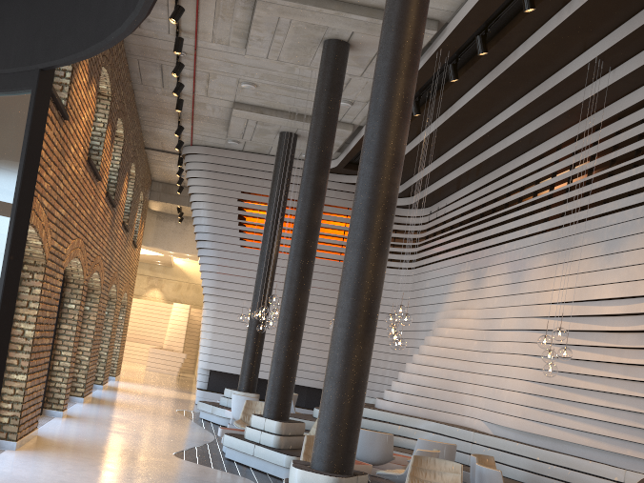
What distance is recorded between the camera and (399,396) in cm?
1463

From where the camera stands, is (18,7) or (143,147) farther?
(143,147)

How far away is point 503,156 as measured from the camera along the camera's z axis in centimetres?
1441

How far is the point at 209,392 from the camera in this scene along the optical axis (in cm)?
1993

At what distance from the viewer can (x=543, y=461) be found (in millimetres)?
11477

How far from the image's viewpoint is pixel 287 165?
56.3ft

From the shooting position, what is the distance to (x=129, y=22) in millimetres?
2224

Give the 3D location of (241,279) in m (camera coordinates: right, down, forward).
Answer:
(-1.92, 0.91, 20.04)

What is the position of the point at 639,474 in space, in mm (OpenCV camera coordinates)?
(3790, 2792, 10123)

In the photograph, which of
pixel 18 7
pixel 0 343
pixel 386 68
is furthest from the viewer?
pixel 386 68

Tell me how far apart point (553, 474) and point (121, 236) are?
36.4 feet

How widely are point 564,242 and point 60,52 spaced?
9.88 meters

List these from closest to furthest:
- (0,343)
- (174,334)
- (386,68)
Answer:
(0,343), (386,68), (174,334)

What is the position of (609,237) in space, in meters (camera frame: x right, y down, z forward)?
(3.43, -0.02, 10.44)

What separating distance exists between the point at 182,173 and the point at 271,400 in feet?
45.1

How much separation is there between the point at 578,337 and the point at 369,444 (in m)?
3.10

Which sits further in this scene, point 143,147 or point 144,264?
point 144,264

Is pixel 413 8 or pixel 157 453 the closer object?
pixel 413 8

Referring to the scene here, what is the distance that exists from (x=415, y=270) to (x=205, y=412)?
570 cm

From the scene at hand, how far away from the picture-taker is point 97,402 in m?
16.5

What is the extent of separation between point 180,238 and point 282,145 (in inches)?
631

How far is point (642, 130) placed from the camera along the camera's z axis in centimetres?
1037

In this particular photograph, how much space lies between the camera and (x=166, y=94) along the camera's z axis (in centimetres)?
1637
